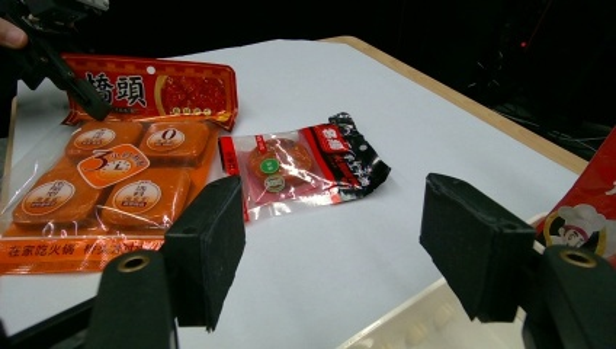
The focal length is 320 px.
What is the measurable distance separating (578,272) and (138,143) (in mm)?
330

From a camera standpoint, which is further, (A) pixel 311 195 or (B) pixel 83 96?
(B) pixel 83 96

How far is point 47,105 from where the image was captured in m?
0.380

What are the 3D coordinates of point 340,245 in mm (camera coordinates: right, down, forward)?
(27, 57, 256)

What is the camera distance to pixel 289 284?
8.98 inches

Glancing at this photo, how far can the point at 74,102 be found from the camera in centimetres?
34.5

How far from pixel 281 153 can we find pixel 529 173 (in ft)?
0.873

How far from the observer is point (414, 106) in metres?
0.430

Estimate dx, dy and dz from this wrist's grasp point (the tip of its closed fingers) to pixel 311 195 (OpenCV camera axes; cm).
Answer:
(-0.5, 1.3, 17.7)

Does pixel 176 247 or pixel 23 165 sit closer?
pixel 176 247

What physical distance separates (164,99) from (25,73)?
0.130 m

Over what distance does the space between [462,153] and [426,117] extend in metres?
0.077

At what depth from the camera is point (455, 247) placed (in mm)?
82

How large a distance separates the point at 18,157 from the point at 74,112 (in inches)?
2.75

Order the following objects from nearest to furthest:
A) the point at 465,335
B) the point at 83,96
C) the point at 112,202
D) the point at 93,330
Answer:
1. the point at 93,330
2. the point at 465,335
3. the point at 112,202
4. the point at 83,96

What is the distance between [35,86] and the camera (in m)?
0.331

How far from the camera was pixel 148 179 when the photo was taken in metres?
0.268

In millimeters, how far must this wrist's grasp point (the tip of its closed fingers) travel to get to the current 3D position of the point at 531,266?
61

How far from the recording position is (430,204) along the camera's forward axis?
9.5 cm

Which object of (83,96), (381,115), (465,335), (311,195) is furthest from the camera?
(381,115)

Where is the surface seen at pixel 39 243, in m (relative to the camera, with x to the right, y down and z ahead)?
(-0.194, 0.050, 0.227)

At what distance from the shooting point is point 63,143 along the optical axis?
0.312m

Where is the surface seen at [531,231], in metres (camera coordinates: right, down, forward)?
(0.047, 0.012, 0.066)

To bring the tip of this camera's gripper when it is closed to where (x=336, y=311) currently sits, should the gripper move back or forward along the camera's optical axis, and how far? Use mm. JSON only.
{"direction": "forward", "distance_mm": 102}

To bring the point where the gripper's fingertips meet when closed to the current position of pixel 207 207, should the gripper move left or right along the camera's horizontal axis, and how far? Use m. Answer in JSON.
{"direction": "left", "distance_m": 0.034}

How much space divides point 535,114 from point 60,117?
6.377ft

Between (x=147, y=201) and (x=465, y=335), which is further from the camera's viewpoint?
(x=147, y=201)
